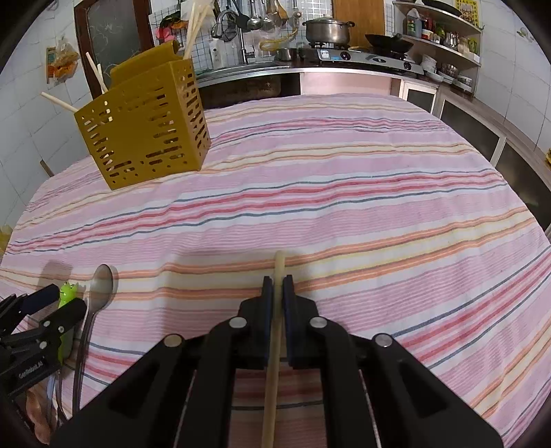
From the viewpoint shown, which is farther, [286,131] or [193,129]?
[286,131]

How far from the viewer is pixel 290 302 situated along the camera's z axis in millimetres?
89

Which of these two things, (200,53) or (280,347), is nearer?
(280,347)

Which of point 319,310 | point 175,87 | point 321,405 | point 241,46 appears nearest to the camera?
point 321,405

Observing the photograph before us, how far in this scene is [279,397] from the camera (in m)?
0.085

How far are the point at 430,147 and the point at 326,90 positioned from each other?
2.866 feet

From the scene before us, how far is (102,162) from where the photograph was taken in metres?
0.201

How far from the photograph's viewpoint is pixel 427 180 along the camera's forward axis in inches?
6.91

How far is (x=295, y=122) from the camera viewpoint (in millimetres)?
274

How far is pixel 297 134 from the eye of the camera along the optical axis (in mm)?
251

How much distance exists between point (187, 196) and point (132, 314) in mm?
120

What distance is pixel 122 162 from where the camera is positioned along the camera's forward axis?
207 millimetres

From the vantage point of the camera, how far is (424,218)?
146 mm

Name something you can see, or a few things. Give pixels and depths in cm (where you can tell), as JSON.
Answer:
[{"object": "pale wooden chopstick", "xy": [275, 331]}, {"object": "pot", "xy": [327, 29]}, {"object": "pink striped tablecloth", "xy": [344, 192], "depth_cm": 17.5}]

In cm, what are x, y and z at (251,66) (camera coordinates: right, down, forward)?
(-13.3, -84.8, 89.1)

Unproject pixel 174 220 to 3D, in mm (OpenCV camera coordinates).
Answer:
(-91, -5, 174)

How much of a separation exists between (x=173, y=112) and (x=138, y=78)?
5.9cm

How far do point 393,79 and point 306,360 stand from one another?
134.4 centimetres
